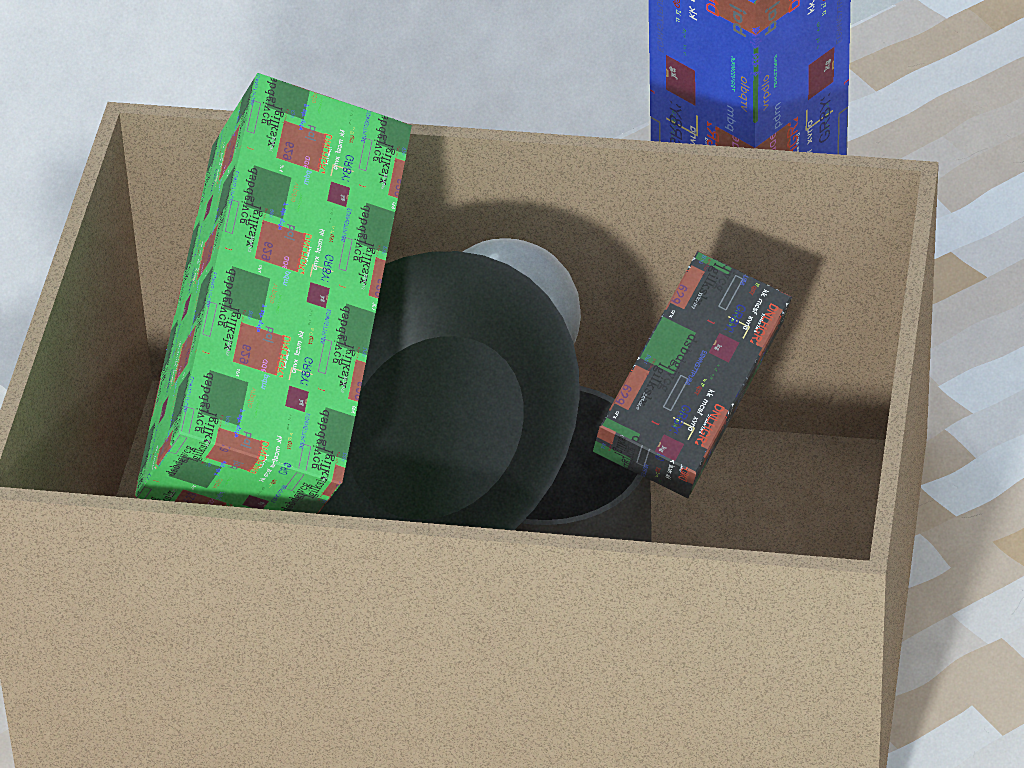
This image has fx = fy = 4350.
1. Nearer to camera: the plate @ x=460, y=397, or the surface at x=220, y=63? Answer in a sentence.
The plate @ x=460, y=397 and the surface at x=220, y=63 differ in depth, and the closer of them is the plate @ x=460, y=397.
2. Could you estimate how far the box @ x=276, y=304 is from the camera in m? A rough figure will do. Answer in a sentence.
From the viewpoint of this photo, the box @ x=276, y=304 is 1.8 m away.
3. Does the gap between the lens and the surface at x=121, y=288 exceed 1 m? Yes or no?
Yes
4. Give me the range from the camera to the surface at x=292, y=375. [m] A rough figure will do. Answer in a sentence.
From the viewpoint of this photo, the surface at x=292, y=375 is 1.8 m away.
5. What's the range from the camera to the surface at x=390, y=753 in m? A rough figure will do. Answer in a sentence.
The depth of the surface at x=390, y=753 is 1.9 m.
